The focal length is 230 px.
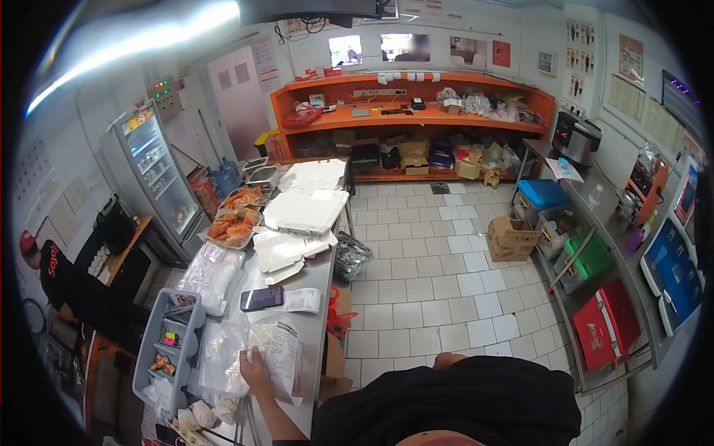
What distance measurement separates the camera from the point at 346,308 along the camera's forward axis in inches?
47.76

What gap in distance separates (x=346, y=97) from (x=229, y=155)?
1859 millimetres

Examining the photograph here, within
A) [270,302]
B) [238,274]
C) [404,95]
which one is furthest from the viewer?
[404,95]

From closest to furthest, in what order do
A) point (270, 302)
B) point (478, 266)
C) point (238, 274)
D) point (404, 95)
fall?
point (270, 302)
point (238, 274)
point (478, 266)
point (404, 95)

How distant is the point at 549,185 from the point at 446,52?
198.1 cm

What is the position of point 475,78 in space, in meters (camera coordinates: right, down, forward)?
(1.191, -1.476, 1.865)

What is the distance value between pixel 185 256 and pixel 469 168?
3.15m

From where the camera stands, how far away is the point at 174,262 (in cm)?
202.8

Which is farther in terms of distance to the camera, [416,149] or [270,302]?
[416,149]

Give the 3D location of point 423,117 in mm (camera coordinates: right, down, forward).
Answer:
(590, -985, 2032)

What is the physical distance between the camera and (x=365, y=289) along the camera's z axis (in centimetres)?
167.4

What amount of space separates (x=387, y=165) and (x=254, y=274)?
2.02m

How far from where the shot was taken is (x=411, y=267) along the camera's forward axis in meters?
1.76

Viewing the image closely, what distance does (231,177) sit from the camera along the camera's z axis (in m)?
2.76

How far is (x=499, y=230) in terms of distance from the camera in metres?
1.63

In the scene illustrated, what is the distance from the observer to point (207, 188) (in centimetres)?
212.5

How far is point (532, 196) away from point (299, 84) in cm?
255.1

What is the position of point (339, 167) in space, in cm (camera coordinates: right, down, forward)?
(-13.6, -29.1, 130.0)

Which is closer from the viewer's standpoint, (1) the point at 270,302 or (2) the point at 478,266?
(1) the point at 270,302

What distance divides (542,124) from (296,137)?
289.7 centimetres

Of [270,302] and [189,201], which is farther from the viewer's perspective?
[189,201]

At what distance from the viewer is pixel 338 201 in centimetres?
102.9

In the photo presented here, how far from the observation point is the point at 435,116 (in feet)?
6.70
